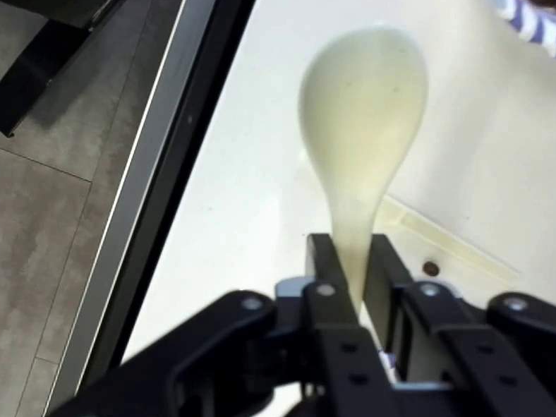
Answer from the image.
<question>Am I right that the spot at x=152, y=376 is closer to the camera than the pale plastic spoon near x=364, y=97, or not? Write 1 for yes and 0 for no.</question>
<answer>1</answer>
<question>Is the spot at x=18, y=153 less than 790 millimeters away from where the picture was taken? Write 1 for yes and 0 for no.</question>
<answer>0</answer>
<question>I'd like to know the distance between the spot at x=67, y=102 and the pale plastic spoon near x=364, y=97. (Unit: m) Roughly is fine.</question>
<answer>Approx. 1.07 meters.</answer>
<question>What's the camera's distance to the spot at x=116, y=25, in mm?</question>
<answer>Approx. 1066 millimeters.</answer>
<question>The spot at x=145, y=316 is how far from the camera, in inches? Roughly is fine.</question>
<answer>Approx. 12 inches.</answer>
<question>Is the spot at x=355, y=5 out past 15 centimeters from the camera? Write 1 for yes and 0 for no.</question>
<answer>1</answer>
